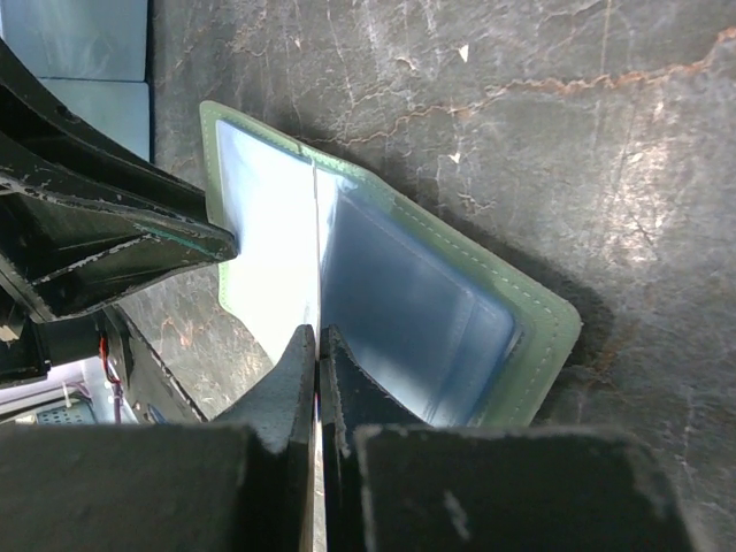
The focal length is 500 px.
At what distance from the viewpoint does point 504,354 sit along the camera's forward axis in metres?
0.11

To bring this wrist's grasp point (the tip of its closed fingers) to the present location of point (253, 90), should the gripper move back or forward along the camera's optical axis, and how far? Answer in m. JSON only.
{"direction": "forward", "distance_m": 0.046}

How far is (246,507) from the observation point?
1.43 inches

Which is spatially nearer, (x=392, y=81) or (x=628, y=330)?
(x=628, y=330)

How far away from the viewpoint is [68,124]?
0.600 feet

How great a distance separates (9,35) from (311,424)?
25.9 centimetres

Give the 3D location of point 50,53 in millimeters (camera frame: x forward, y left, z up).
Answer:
(239, 163, 114)

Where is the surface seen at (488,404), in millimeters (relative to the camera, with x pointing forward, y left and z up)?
(121, -28, -31)

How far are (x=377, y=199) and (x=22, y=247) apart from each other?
0.460ft

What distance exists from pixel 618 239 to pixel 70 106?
10.93 inches

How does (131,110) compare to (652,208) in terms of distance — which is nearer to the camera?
(652,208)

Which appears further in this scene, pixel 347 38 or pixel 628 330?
pixel 347 38

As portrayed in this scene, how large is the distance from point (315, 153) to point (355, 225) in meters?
0.03

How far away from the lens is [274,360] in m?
0.21

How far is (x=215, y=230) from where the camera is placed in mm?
201

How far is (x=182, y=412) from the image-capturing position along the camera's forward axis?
369 mm

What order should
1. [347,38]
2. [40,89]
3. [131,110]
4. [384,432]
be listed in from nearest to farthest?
[384,432] < [347,38] < [40,89] < [131,110]

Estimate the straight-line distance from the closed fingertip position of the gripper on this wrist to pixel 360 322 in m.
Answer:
0.01

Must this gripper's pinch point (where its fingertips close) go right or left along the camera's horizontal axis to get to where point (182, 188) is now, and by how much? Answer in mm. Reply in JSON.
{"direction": "left", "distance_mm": 64}

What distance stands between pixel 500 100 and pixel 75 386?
91.5 centimetres

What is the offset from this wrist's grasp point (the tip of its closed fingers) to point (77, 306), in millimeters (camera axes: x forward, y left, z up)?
(52, 109, 4)

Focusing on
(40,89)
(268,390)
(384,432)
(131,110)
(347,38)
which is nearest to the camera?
(384,432)

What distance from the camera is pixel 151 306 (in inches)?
15.18

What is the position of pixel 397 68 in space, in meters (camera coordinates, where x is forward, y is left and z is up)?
(0.134, -0.008, 0.055)

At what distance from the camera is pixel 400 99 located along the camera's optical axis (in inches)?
5.32

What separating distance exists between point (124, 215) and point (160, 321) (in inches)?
8.41

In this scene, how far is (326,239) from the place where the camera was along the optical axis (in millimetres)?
157
